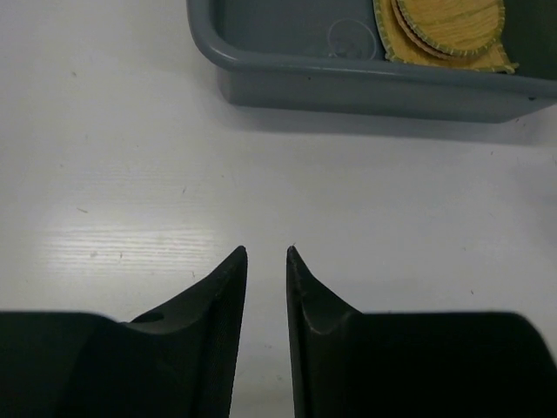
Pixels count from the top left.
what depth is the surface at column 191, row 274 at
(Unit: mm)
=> 398
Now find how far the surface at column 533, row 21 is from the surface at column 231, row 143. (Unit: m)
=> 0.478
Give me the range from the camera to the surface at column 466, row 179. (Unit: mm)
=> 501
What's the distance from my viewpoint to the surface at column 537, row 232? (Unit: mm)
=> 512
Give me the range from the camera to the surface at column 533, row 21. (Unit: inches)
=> 19.6
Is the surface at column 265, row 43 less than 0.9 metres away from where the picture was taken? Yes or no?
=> Yes.
